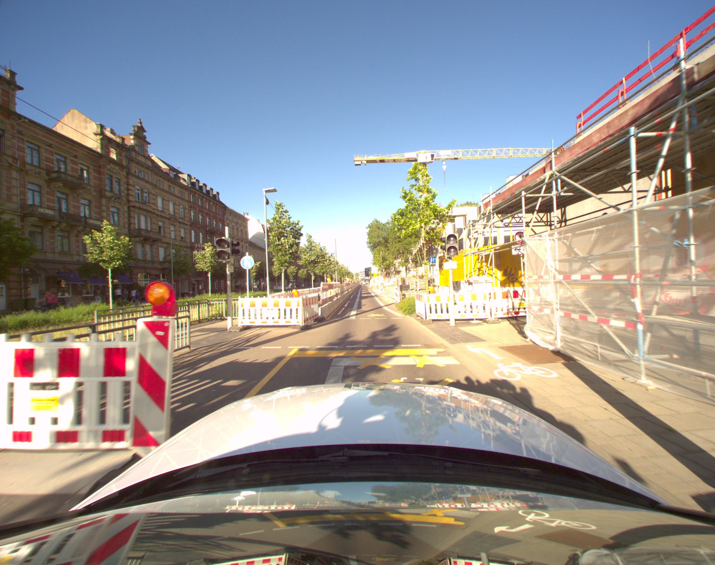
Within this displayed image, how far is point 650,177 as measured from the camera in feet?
11.9

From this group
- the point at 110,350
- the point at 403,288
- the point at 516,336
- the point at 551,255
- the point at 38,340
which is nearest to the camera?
the point at 110,350

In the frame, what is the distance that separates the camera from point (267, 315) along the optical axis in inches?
473

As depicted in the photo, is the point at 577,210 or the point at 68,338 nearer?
the point at 68,338

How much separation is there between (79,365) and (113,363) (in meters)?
0.31

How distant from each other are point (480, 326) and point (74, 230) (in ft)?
128

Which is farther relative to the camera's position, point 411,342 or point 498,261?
point 498,261

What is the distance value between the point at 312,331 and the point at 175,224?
4571 centimetres

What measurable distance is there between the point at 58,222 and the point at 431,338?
36.7 meters

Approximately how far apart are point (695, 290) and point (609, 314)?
0.91 m

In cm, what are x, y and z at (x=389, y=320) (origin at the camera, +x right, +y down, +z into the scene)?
(110, 158, 1091)

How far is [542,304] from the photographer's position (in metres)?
5.70

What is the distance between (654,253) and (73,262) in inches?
1665

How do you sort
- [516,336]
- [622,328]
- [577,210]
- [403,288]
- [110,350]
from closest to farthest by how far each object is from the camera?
[110,350] < [622,328] < [516,336] < [577,210] < [403,288]

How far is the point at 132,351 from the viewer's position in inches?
96.5

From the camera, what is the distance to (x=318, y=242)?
2634cm

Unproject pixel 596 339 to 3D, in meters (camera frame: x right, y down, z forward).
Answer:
(3.80, 0.94, 4.35)

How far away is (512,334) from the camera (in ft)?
22.8

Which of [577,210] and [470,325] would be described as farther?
[577,210]

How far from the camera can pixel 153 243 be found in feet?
123

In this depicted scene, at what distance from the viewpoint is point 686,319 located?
10.7ft

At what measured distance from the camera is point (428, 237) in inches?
570

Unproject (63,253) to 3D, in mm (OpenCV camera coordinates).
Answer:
(-30152, -2772, 26944)
